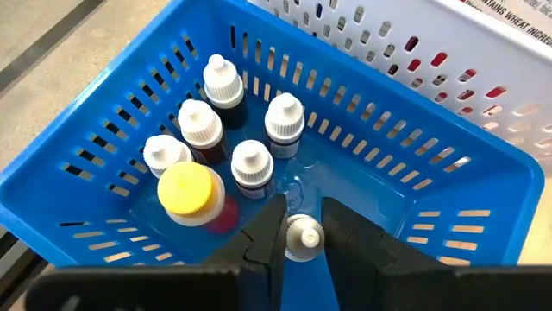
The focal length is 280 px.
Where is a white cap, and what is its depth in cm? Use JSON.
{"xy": [221, 77], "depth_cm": 11.7}
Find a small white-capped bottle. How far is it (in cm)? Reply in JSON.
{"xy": [167, 151], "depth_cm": 10.5}
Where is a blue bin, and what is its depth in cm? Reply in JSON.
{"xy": [395, 156], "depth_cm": 13.1}
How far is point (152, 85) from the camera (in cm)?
11.6
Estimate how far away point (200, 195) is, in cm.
8.0
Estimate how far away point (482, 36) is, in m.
0.079
